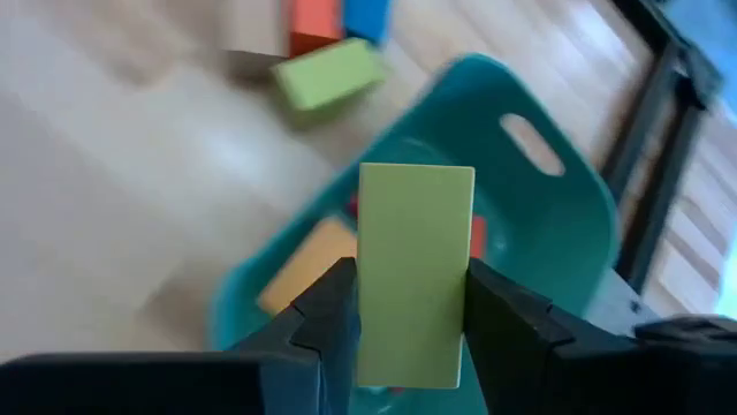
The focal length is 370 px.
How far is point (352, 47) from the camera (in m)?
0.230
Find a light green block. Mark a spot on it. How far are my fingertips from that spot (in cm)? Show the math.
Where the fingertips would meet: pixel (409, 272), depth ≈ 10.9 cm
Light green block: pixel (415, 271), depth ≈ 9.5 cm
Forward = object depth - fingertip depth = 9.5 - 10.9 = -1.4 cm
Right of the fingertips ≈ 0.0 cm
Down from the fingertips ≈ -0.3 cm
Total distance = sqrt(forward^2 + right^2 + down^2) = sqrt((-1.4)^2 + 0.0^2 + (-0.3)^2) = 1.4 cm
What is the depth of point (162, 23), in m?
0.217
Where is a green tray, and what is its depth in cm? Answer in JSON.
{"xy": [582, 232], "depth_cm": 23.0}
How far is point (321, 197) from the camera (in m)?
0.189
